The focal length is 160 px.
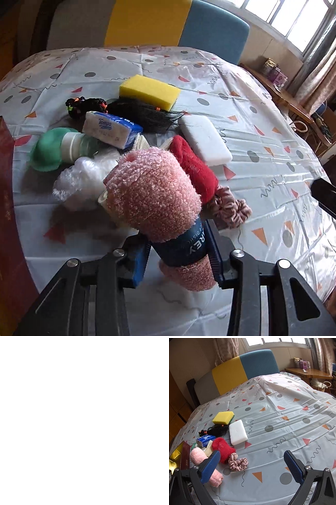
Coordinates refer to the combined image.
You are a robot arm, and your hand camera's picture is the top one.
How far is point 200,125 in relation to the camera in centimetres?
25.1

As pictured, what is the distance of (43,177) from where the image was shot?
150 mm

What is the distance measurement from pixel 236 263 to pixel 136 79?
12.63 inches

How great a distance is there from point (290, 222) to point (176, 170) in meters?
0.271

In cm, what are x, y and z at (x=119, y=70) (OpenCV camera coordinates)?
(-13.6, -26.8, 36.3)

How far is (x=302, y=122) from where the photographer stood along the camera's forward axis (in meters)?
0.729

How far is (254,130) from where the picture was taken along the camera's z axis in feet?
1.121

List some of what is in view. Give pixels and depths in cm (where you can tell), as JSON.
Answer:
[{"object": "rolled pink towel", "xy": [156, 196], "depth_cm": 7.4}, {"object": "crumpled clear plastic bag", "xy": [83, 178]}, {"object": "red fluffy cloth", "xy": [195, 168], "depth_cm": 17.4}]

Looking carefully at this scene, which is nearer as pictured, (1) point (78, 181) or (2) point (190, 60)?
(1) point (78, 181)

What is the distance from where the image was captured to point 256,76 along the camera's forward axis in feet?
2.636

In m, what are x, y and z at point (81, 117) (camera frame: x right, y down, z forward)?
(-0.129, -0.077, 0.203)

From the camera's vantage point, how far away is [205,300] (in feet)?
0.392

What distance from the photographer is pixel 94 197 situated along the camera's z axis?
12.9cm

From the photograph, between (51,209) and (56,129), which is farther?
(56,129)

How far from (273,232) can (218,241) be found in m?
0.181

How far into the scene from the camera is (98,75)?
329mm

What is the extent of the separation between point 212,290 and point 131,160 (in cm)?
15.7

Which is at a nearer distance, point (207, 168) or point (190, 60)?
point (207, 168)
